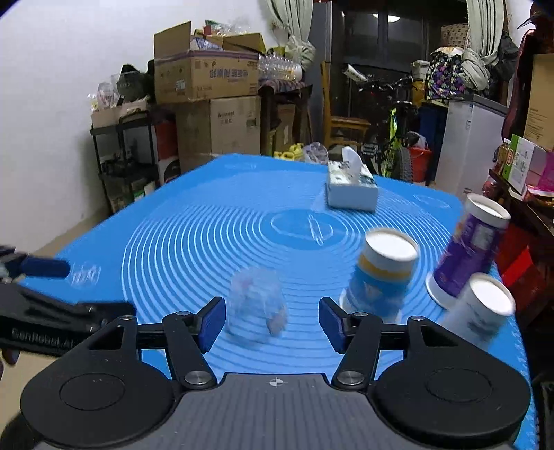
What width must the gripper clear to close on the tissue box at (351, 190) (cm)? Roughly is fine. Something like 9 cm.
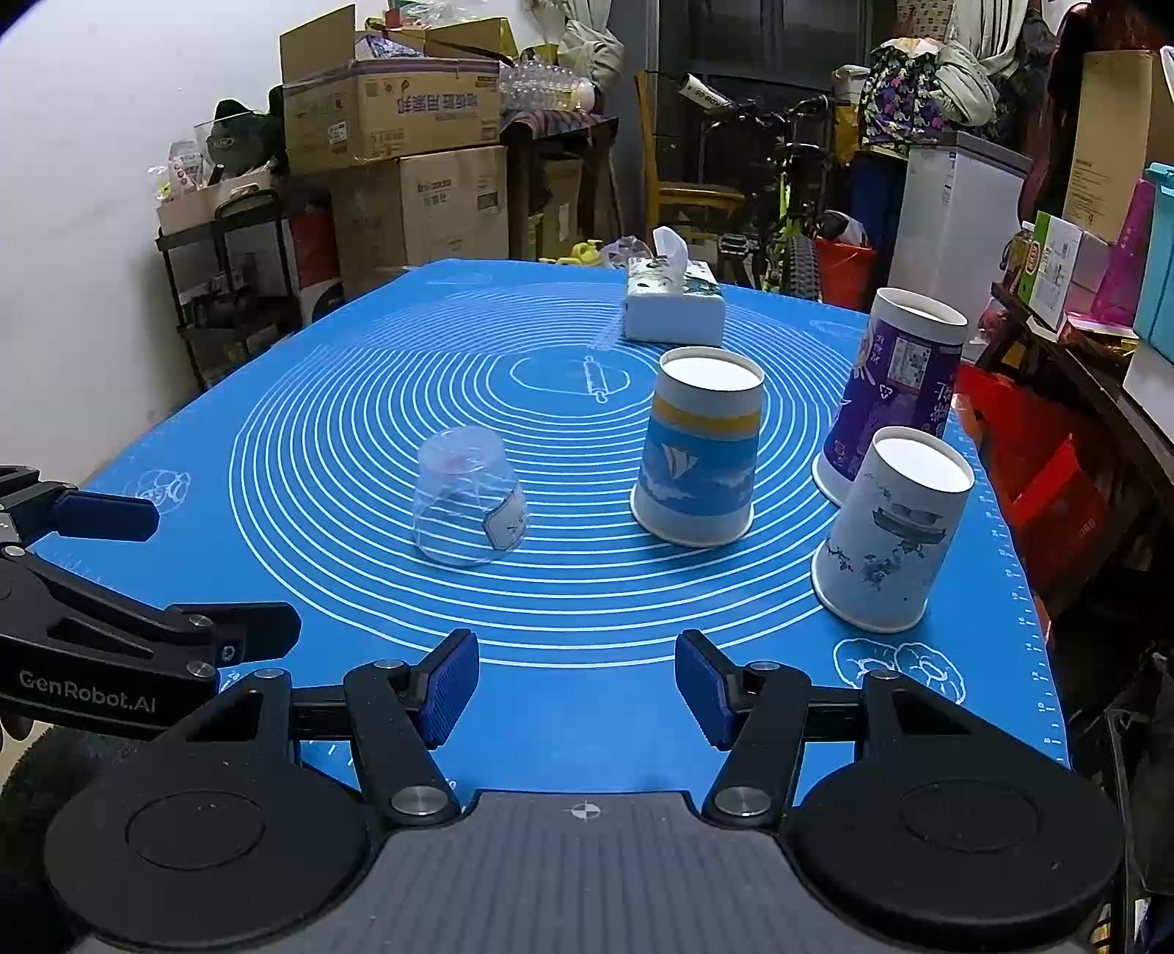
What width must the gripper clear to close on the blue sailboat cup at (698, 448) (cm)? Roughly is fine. Something like 6 cm.
